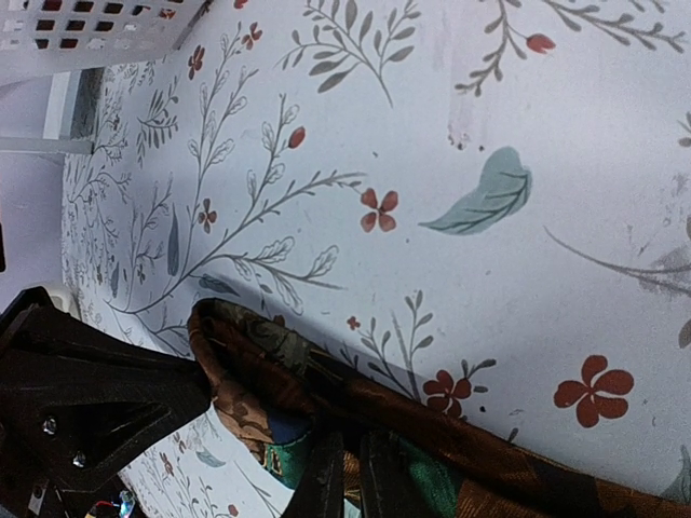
**Question:** depth of the fabric seen at [492, 477]
**Answer:** approx. 74 millimetres

**Question:** Quick one: lateral offset from the jaws to the fabric seen at [492, 477]?
**Answer:** right: 34 millimetres

